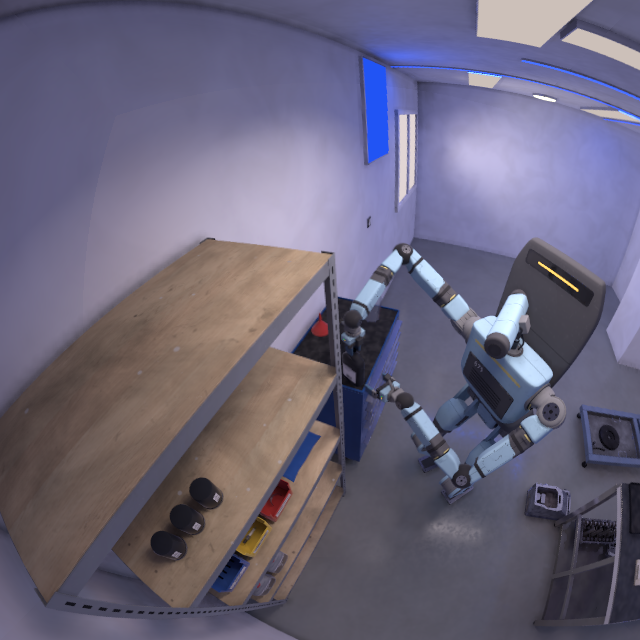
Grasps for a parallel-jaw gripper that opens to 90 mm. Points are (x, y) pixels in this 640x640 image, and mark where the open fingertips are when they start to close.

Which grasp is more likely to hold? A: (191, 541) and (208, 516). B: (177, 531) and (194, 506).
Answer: B

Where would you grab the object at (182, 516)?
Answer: [[179, 533], [194, 505]]

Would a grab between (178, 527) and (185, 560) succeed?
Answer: No

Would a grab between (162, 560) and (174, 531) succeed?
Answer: Yes

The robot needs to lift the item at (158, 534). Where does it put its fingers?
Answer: [[163, 560], [172, 530]]

